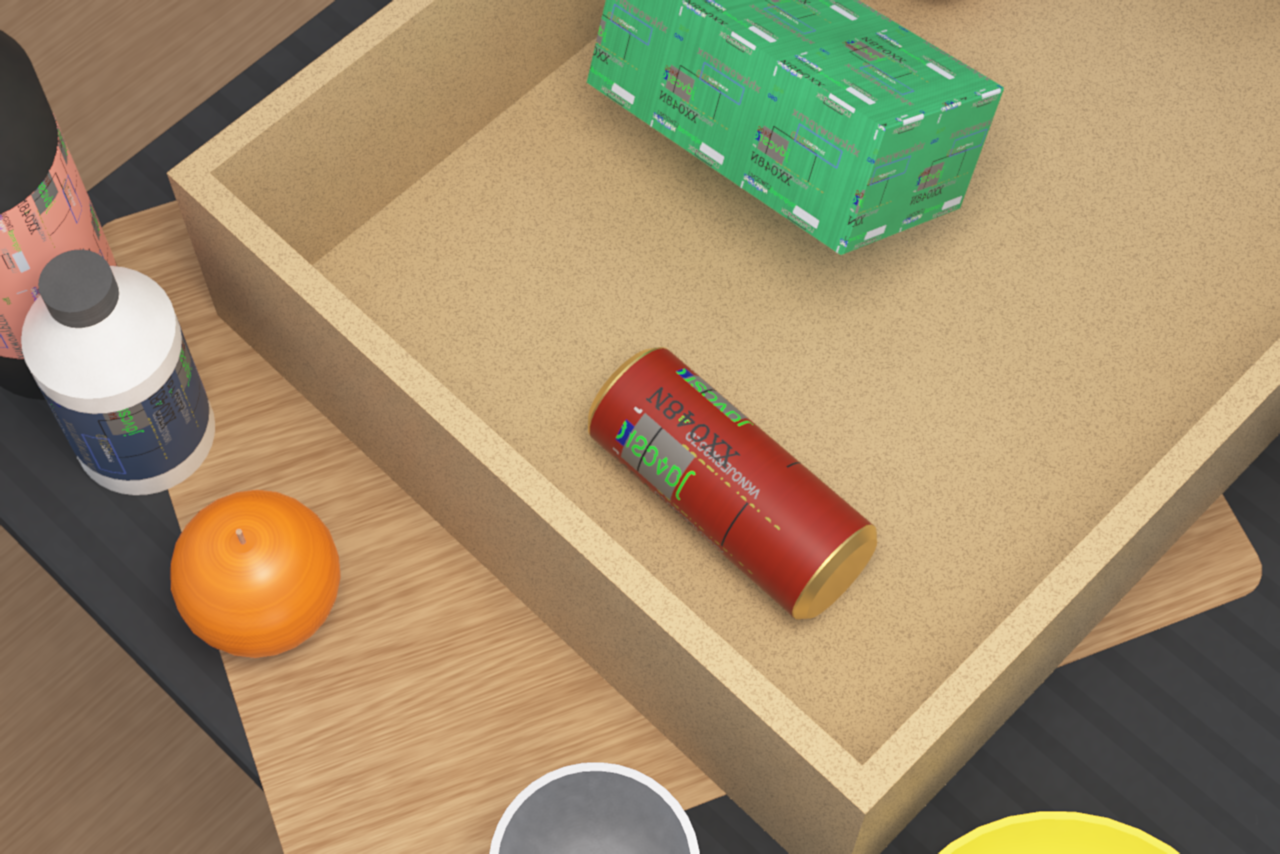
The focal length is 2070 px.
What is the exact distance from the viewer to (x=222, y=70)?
6.285 ft

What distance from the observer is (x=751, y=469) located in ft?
2.929

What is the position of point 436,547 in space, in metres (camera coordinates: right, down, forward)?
(-0.092, 0.054, 0.937)

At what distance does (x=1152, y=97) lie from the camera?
3.440 ft

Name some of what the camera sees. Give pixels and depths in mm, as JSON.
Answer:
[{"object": "can", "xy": [731, 482], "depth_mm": 892}, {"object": "box", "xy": [804, 106], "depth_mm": 883}]

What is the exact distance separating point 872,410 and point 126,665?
2.879 ft

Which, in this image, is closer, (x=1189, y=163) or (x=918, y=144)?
(x=918, y=144)

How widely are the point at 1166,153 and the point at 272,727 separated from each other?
517 millimetres

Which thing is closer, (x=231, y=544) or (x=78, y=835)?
(x=231, y=544)

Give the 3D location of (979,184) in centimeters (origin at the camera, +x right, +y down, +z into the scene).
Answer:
(16.8, -12.0, 102.4)

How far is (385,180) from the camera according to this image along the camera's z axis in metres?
1.001

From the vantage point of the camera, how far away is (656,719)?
88.8 centimetres

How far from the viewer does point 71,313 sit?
0.838m

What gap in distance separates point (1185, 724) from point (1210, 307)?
0.211 m

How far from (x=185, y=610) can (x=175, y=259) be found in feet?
0.687

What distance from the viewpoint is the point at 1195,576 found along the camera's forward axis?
3.055ft

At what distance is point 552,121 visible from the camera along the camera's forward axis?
1041 millimetres

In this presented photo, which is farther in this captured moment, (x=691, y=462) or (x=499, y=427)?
(x=499, y=427)
